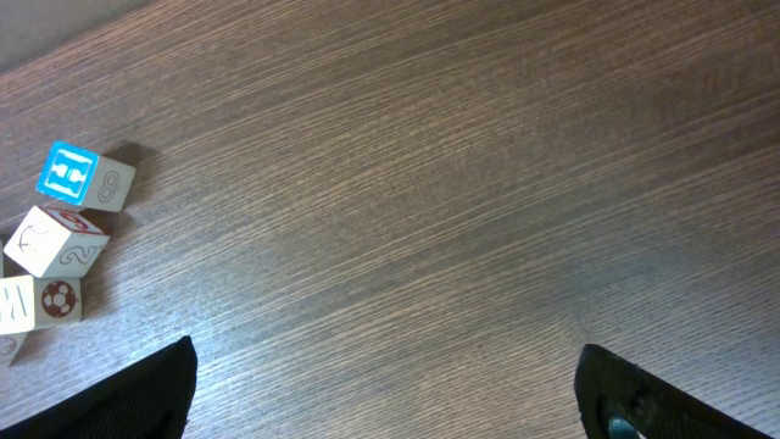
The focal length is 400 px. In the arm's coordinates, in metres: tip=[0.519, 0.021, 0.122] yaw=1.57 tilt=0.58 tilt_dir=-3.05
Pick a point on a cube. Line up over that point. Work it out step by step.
Cube: pixel (85, 178)
Going straight down, the gripper lands at: (400, 314)
Error right in the picture ≈ -0.172 m
Error up in the picture ≈ 0.073 m
Picture right, in the arm's axes = (cos(yaw), sin(yaw)) = (cos(1.57), sin(1.57)) = (0.001, 1.000)
Picture up, in the arm's axes = (-sin(yaw), cos(yaw)) = (-1.000, 0.001)
Move = error right × picture right + error up × picture up = -0.172 × (0.001, 1.000) + 0.073 × (-1.000, 0.001) = (-0.073, -0.172) m
Target = tip + move = (0.519, 0.021) + (-0.073, -0.172) = (0.446, -0.151) m
Length of the move = √((-0.073)² + (-0.172)²) = 0.187 m
Lined up to begin with (within 0.02 m)? 0.187 ≥ 0.02, so no
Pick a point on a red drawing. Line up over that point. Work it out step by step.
Red drawing: pixel (57, 299)
Going straight down, the gripper lands at: (400, 314)
Error right in the picture ≈ -0.194 m
Error up in the picture ≈ 0.007 m
Picture right, in the arm's axes = (cos(yaw), sin(yaw)) = (cos(1.57), sin(1.57)) = (0.001, 1.000)
Picture up, in the arm's axes = (-sin(yaw), cos(yaw)) = (-1.000, 0.001)
Move = error right × picture right + error up × picture up = -0.194 × (0.001, 1.000) + 0.007 × (-1.000, 0.001) = (-0.007, -0.194) m
Target = tip + move = (0.519, 0.021) + (-0.007, -0.194) = (0.512, -0.173) m
Length of the move = √((-0.007)² + (-0.194)²) = 0.194 m
Lined up to begin with (within 0.02 m)? 0.194 ≥ 0.02, so no
